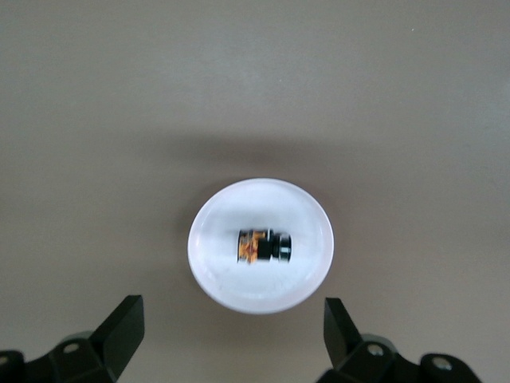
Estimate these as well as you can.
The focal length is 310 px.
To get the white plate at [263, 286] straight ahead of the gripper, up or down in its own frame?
down
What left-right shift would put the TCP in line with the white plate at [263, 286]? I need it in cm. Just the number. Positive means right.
+2.2
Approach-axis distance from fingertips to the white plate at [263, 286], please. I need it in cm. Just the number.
24.8
